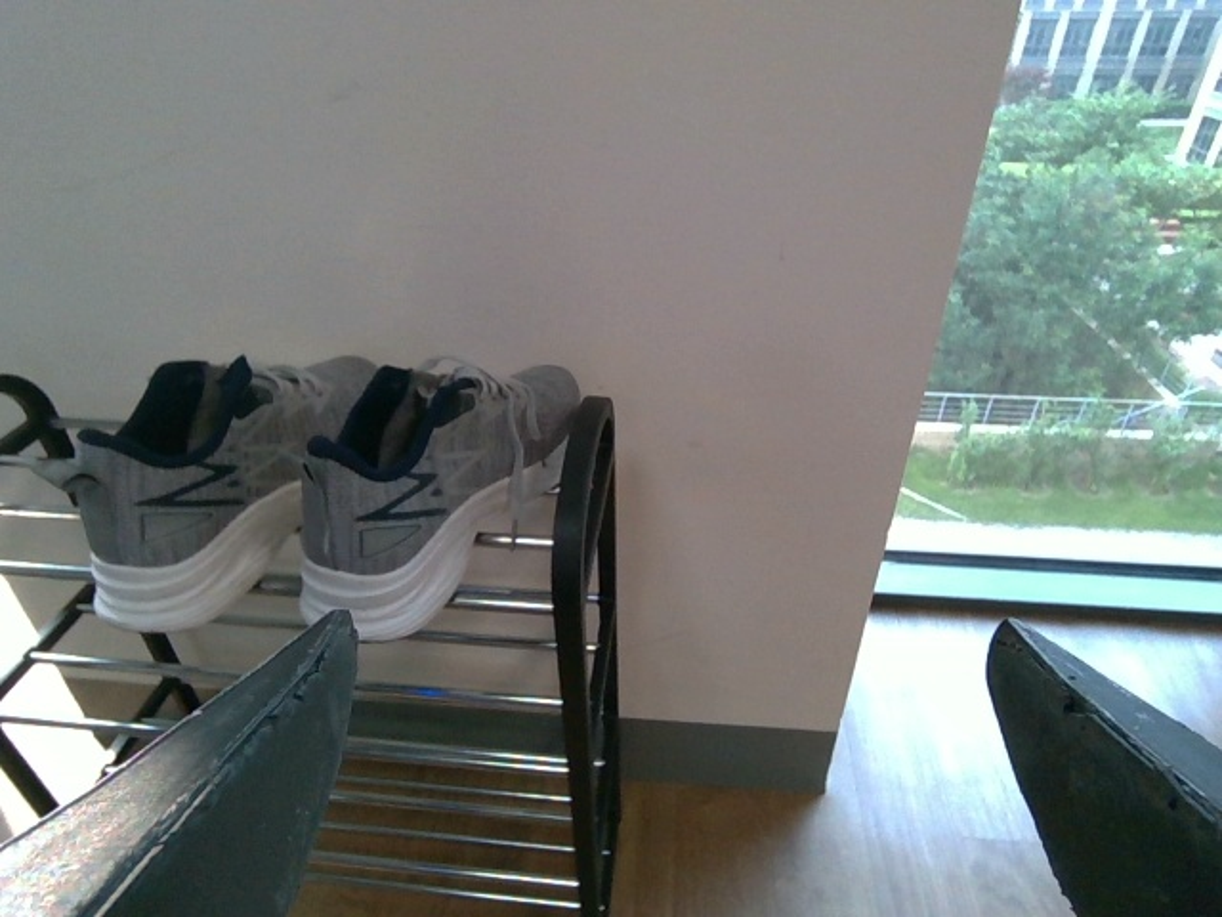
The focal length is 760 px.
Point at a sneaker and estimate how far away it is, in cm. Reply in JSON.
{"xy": [443, 449], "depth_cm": 41.8}
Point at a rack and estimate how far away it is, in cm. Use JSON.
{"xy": [478, 793], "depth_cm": 85.7}
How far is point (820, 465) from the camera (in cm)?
61.4
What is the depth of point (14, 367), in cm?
63.7
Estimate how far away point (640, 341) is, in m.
0.568
